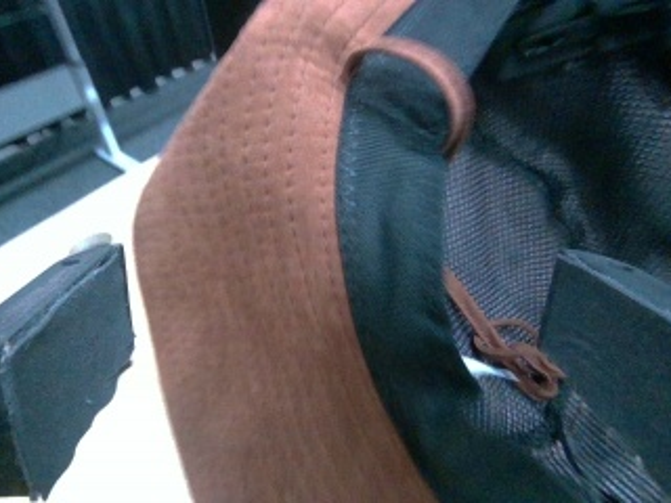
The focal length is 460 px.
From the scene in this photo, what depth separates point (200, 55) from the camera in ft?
8.040

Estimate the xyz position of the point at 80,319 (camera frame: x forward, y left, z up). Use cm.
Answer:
(7.2, 4.2, -1.1)

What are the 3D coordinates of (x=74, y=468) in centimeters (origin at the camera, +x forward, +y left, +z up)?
(28.5, 17.3, -14.4)

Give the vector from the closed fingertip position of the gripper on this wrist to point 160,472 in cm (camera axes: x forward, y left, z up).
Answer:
(16.7, 11.1, -13.4)

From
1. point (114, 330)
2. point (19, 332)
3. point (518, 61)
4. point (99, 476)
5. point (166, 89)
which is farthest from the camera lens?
point (166, 89)

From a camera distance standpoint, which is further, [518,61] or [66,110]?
[66,110]

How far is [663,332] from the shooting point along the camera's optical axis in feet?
0.235

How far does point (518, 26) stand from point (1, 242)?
174.5 centimetres

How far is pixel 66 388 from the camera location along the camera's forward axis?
68 millimetres

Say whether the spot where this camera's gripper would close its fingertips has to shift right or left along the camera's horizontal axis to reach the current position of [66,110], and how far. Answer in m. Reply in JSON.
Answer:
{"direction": "left", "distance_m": 0.999}

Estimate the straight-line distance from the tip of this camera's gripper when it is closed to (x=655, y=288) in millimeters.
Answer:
64

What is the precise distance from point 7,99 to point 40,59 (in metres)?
0.456

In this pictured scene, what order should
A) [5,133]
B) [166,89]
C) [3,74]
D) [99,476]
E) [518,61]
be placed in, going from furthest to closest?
[166,89] → [3,74] → [5,133] → [99,476] → [518,61]

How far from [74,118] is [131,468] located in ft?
7.215

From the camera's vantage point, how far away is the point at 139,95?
2265mm

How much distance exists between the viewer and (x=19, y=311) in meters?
0.063

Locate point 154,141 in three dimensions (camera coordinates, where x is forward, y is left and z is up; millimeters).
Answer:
(1878, 776, 471)

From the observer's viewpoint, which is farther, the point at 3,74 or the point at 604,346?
the point at 3,74

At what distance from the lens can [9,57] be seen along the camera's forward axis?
1.686 m

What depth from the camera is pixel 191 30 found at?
234.9 centimetres

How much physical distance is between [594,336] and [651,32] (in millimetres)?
139

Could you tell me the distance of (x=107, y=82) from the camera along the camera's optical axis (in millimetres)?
2118

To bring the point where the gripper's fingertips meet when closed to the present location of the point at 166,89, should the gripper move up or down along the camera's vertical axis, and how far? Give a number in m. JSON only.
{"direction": "up", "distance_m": 0.857}

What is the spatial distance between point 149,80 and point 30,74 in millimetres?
615

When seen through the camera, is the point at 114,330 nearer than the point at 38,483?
No

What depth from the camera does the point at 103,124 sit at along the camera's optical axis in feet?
5.471

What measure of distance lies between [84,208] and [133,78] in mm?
2021
